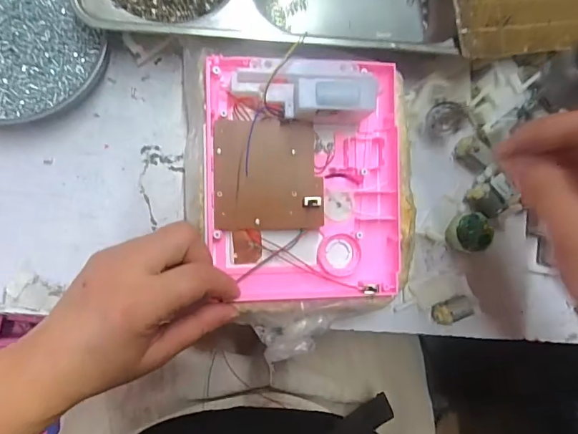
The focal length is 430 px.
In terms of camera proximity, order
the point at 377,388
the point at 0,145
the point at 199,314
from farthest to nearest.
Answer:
1. the point at 377,388
2. the point at 0,145
3. the point at 199,314

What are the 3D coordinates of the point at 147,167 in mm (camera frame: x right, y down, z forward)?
(-106, -37, 321)

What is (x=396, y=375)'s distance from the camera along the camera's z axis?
17.10 inches

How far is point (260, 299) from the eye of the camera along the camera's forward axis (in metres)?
0.298

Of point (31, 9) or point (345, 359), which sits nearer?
point (31, 9)

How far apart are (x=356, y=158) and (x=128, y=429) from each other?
12.24 inches

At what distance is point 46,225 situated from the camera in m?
0.311

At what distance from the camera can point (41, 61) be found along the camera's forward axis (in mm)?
298

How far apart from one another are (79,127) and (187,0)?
120mm

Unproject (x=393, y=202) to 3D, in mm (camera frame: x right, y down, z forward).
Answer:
(75, -11, 309)

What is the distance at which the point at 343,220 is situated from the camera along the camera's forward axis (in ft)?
1.018

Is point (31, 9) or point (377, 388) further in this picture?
point (377, 388)

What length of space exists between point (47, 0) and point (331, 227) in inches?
9.90

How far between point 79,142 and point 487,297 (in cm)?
34.5

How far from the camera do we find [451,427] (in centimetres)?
90.2

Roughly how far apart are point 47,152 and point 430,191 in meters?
0.297

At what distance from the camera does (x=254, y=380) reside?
0.396 meters

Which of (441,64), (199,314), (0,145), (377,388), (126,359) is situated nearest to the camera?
(126,359)

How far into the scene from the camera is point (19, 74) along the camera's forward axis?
11.65 inches

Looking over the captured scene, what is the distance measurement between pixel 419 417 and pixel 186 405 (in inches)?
9.25

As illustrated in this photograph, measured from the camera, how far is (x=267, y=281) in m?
0.300

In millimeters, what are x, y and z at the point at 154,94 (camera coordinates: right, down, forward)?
(-101, -91, 322)

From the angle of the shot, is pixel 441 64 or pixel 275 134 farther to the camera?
pixel 441 64
